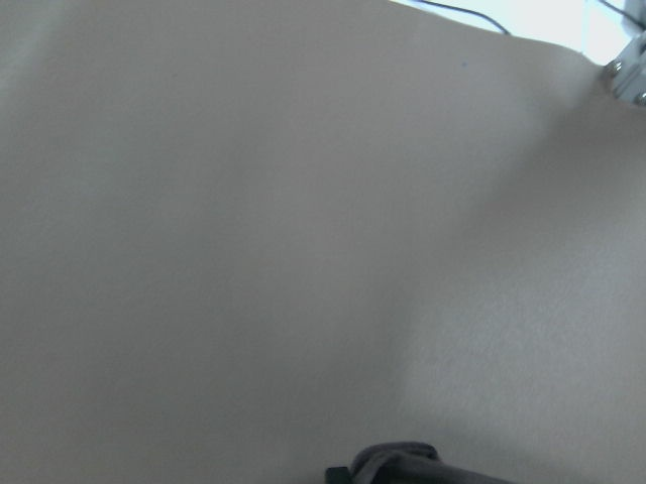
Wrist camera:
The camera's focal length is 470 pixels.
- Report the depth value at the spot at <242, 467>. [inches] Answer in a sentence.
- I'd say 7.0 inches.
- Along the viewing direction, how far away is the spot at <29, 330> (inches)? Tell me briefly.
- Approximately 7.5 inches.
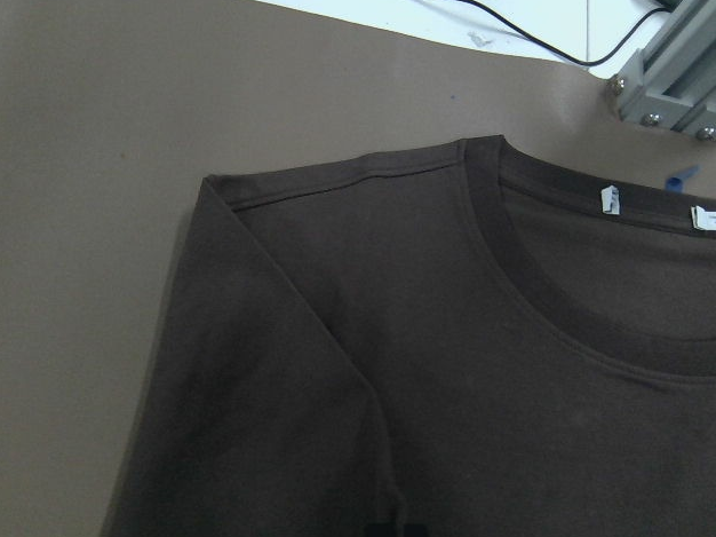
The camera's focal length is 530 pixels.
- Report the depth value at the spot at <405, 432>. [inches] Answer in a sentence.
- I'd say 8.7 inches.
- Along the viewing direction, how far away is the spot at <20, 486> (inches)? Tell me briefly.
- Approximately 7.7 inches.
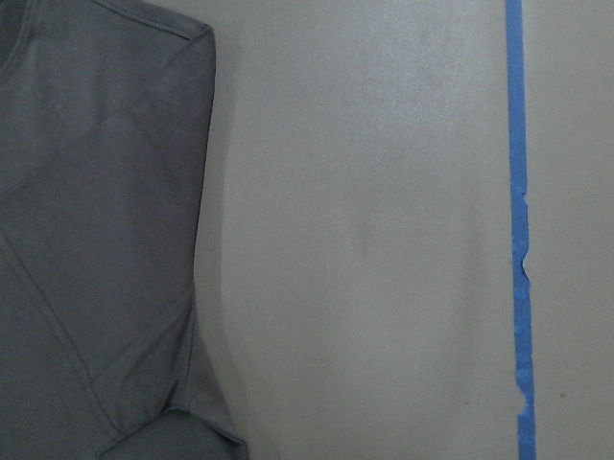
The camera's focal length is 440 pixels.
- Report the depth value at the spot at <65, 112>. [inches] Answer in a sentence.
- I'd say 11.6 inches.
- Along the viewing direction, how far away is the spot at <140, 39> (inches)? Tell me briefly.
- Approximately 11.6 inches.
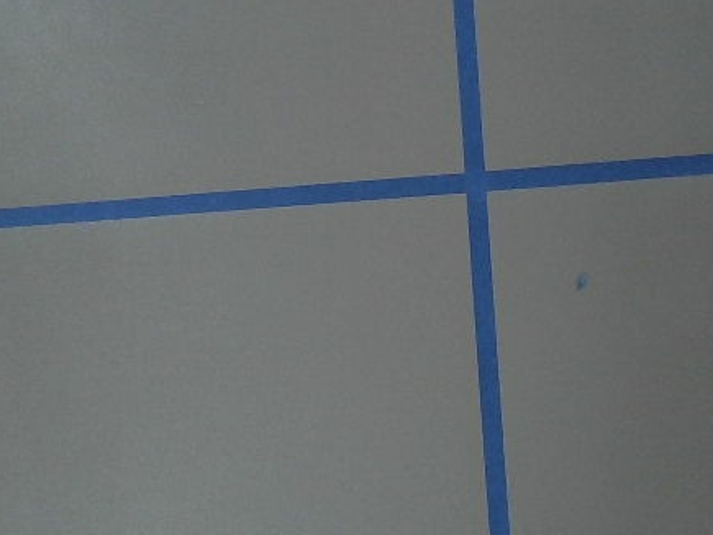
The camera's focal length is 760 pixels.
- Report the depth value at the spot at <159, 368>. [inches] Answer in a sentence.
- I'd say 15.6 inches.
- Along the viewing direction, how far away is the spot at <448, 289> (inches)? Tell me briefly.
- Approximately 14.9 inches.
